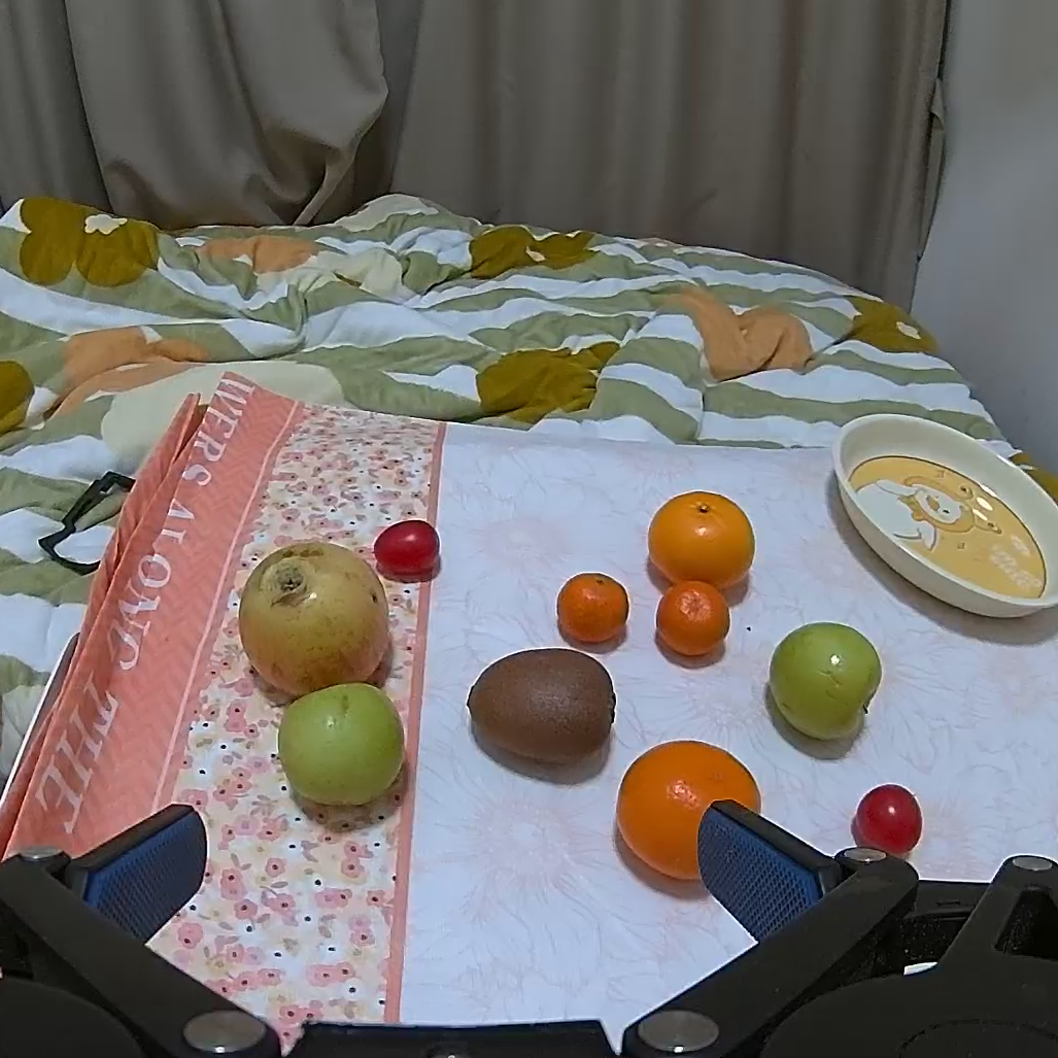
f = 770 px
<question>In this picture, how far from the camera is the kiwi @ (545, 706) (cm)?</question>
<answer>32.1 cm.</answer>
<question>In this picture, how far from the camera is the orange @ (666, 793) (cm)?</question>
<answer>28.5 cm.</answer>
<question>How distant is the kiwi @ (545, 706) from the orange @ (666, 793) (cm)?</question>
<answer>6.4 cm.</answer>
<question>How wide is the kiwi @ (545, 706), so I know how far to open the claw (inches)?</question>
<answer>2.5 in.</answer>
